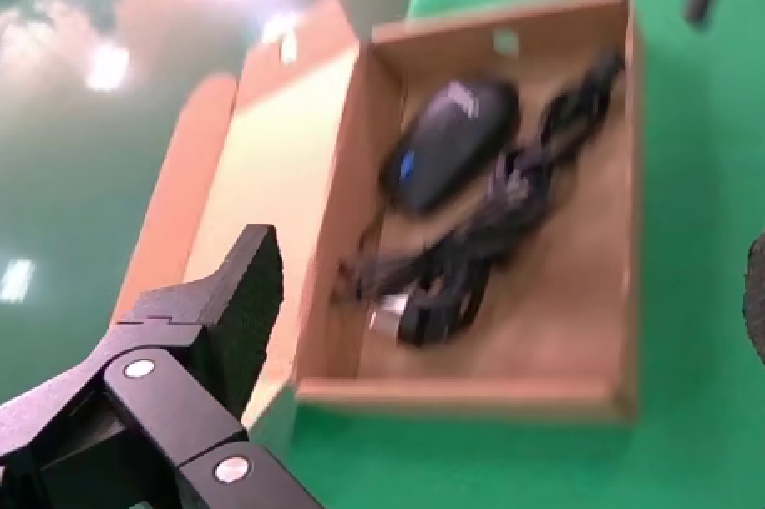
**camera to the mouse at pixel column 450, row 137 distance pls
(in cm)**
approx. 44.4 centimeters

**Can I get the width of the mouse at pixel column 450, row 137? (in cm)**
approx. 5.3 centimeters

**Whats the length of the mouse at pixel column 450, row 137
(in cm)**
approx. 10.5 centimeters

